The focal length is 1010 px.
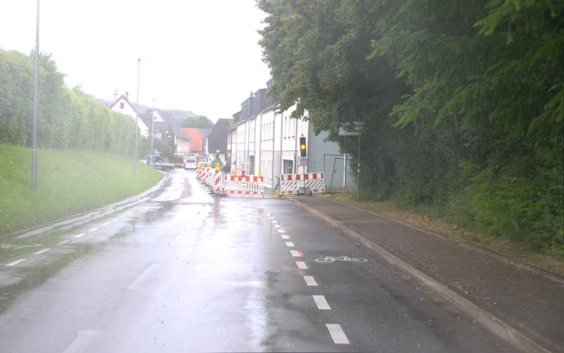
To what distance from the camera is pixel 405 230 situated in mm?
21617

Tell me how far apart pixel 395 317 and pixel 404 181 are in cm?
2184

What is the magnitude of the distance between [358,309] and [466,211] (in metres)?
10.8

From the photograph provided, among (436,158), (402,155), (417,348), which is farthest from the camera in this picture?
(402,155)

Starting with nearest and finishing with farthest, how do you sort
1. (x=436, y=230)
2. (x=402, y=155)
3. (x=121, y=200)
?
(x=436, y=230) → (x=402, y=155) → (x=121, y=200)

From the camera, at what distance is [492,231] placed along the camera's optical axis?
18.3 meters

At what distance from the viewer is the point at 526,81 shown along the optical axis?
13.6 metres

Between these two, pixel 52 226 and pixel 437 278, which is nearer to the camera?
pixel 437 278

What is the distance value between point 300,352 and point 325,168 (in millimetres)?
48634

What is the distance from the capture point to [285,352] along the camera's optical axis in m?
8.03

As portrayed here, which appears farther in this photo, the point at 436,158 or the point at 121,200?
the point at 121,200

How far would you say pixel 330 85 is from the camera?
90.2 ft

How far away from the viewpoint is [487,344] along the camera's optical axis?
866 centimetres

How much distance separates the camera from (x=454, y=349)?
8.32 meters

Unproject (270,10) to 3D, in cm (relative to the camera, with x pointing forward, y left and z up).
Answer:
(3890, 37, 622)

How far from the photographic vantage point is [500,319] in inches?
363

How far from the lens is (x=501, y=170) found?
20.2 metres

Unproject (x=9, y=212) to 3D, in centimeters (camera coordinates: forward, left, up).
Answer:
(2118, 569, -83)

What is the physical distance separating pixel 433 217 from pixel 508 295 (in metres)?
14.0

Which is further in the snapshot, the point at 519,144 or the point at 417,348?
the point at 519,144

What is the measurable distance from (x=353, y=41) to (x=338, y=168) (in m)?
32.6

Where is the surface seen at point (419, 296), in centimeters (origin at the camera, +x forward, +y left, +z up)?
(1149, -160, -139)

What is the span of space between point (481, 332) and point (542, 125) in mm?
6190
